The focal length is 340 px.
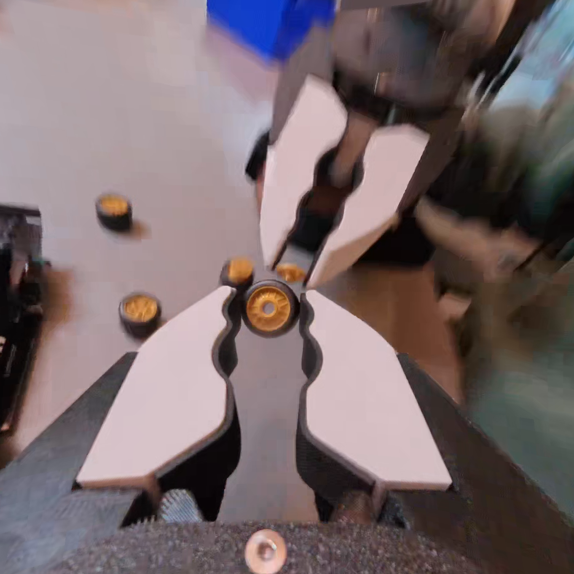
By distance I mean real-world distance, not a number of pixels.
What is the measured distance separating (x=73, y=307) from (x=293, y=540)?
0.196 metres

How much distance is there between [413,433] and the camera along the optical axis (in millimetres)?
70

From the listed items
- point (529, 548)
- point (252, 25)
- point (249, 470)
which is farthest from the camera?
point (252, 25)

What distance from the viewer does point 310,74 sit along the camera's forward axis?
17.8cm

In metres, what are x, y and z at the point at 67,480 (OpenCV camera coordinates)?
(-0.040, 0.035, 0.057)

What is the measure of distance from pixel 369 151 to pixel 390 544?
0.165 meters

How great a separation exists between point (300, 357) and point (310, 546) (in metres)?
0.182

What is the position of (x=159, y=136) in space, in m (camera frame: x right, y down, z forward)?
(-0.127, -0.147, 0.348)

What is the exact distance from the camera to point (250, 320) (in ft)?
0.441

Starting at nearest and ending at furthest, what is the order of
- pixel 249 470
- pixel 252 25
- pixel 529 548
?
pixel 529 548, pixel 249 470, pixel 252 25

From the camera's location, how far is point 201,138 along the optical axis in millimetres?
373

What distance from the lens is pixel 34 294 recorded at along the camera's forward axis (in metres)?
0.175

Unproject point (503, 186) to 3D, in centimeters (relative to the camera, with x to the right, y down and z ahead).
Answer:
(19.7, -8.9, 33.0)

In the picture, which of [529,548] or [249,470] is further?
[249,470]

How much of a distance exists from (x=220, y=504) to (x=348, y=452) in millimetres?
120

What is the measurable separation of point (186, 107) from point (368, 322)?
32.2 cm

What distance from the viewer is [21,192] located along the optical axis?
0.240 meters

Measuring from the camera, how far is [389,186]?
0.172m

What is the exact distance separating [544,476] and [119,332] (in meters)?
0.249

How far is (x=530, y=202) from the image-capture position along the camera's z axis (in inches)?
12.75

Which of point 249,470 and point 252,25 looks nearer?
point 249,470

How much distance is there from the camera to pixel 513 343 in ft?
0.826
